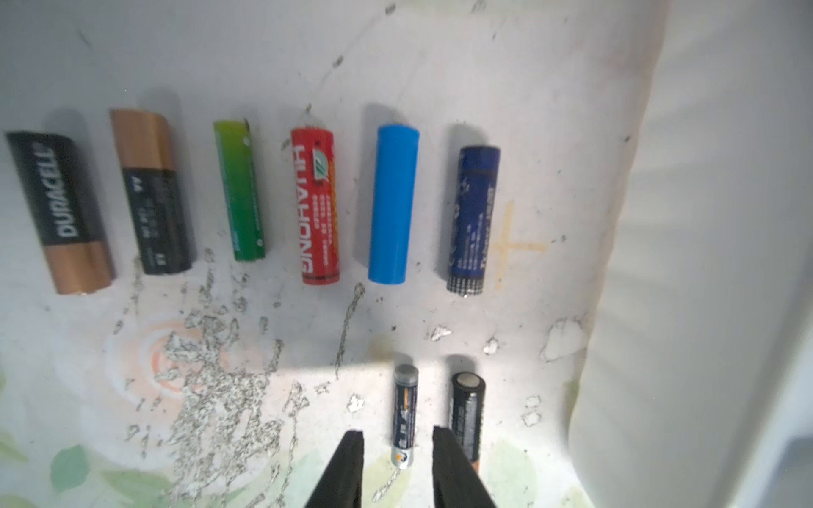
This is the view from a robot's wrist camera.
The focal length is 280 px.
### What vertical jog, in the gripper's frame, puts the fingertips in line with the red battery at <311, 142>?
up: 0.081 metres

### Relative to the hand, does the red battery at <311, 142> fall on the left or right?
left

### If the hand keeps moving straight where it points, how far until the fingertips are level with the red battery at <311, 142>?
0.032 metres

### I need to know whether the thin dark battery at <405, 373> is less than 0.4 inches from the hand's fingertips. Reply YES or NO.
NO

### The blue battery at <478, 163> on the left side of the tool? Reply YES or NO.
NO

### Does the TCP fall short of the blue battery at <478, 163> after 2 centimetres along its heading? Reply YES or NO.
YES

